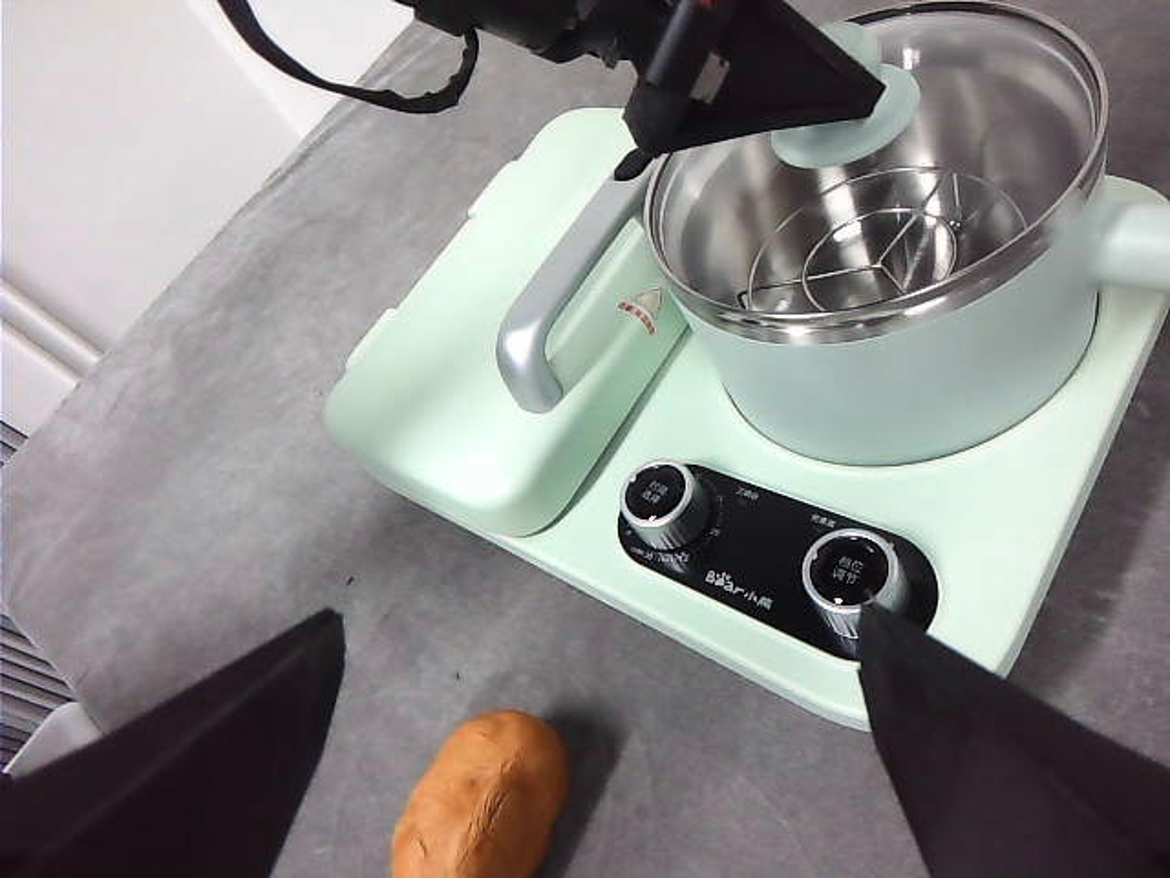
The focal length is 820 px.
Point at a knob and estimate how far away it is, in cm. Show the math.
Pixel: (664, 498)
Opposite edges: (637, 470), (692, 538)
Size in pixels = sqrt((692 - 637)^2 + (538 - 470)^2) = 87 px
Actual size ≈ 3.7 cm
Depth = focal length * actual size / size in pixels = 820 * 3.7 / 87 = 34.9 cm
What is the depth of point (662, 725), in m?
0.362
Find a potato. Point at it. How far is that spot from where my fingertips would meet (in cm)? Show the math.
Where the fingertips would meet: at (606, 634), depth ≈ 12.3 cm
Potato: at (481, 813), depth ≈ 32.2 cm
Ahead = object depth - fingertip depth = 32.2 - 12.3 = 19.9 cm
Right of the fingertips ≈ -4.7 cm
Down from the fingertips ≈ 11.7 cm
Straight-line distance = sqrt(ahead^2 + right^2 + down^2) = sqrt(19.9^2 + (-4.7)^2 + 11.7^2) = 23.6 cm
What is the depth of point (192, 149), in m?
1.379
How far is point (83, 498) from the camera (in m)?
0.688
